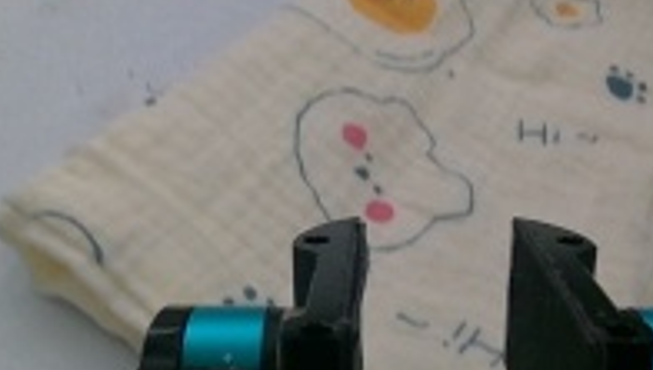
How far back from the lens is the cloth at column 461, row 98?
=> about 0.232 m
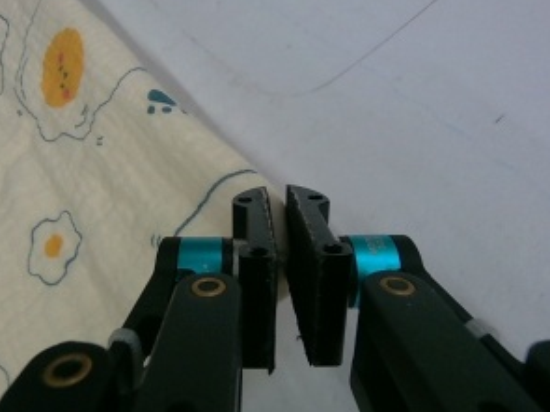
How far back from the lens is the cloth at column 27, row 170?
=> about 0.192 m
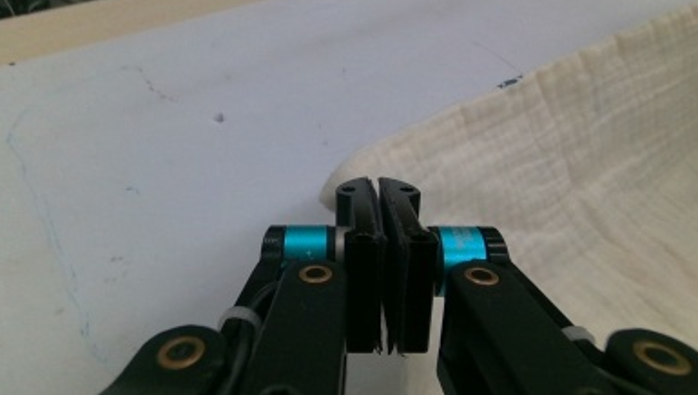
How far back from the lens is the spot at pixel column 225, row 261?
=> about 0.165 m
